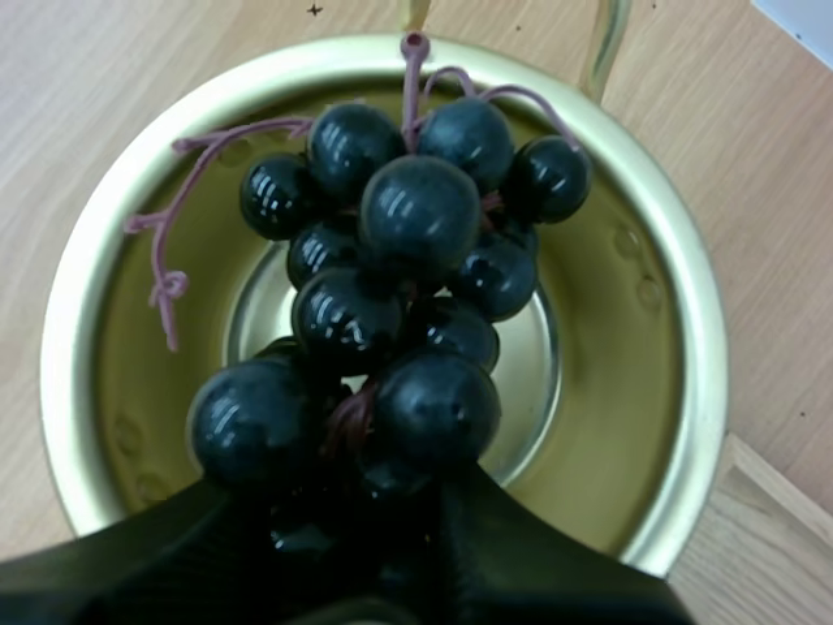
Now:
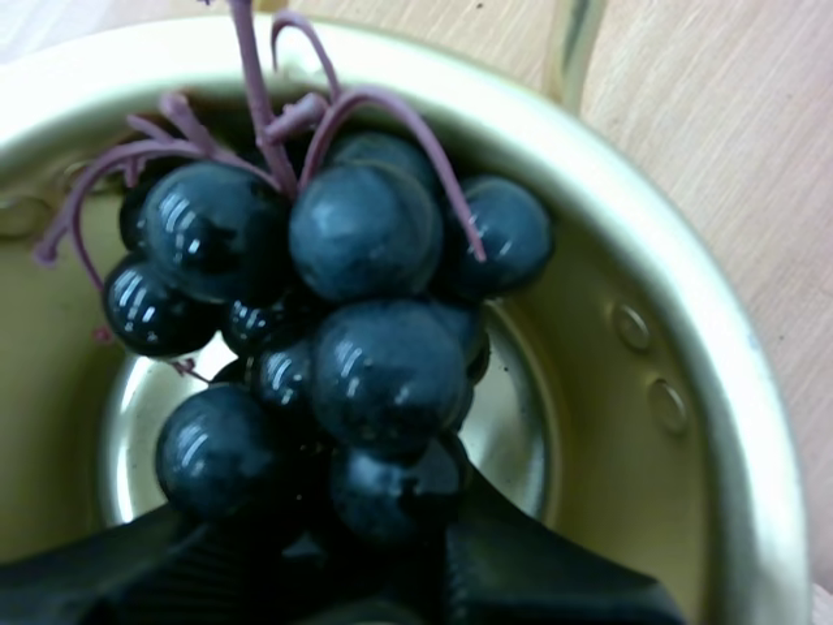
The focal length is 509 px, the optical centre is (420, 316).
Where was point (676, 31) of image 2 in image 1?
[661, 55]
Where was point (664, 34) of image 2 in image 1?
[653, 56]
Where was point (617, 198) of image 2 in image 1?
[623, 155]
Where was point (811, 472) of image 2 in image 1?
[747, 380]
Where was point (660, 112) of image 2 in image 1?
[648, 113]
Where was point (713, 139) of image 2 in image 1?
[686, 135]
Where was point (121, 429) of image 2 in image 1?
[245, 327]
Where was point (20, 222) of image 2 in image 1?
[238, 157]
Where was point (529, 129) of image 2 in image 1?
[573, 112]
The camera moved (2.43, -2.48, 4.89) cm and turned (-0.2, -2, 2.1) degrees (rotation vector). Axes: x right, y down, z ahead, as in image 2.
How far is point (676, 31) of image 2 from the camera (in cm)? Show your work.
Same point in image 1: (661, 55)
Lens distortion: small
Without the rotation = (661, 55) rotated by (0.2, 2, -2.1) degrees = (674, 39)
Disparity in y = 39 − 31 = 8 px, too small to triangulate
Estimated depth ≈ 14.8 cm
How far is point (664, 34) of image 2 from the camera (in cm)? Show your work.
Same point in image 1: (653, 56)
Lens distortion: small
Without the rotation = (653, 56) rotated by (0.2, 2, -2.1) degrees = (665, 41)
Disparity in y = 41 − 34 = 7 px, too small to triangulate
Estimated depth ≈ 14.8 cm
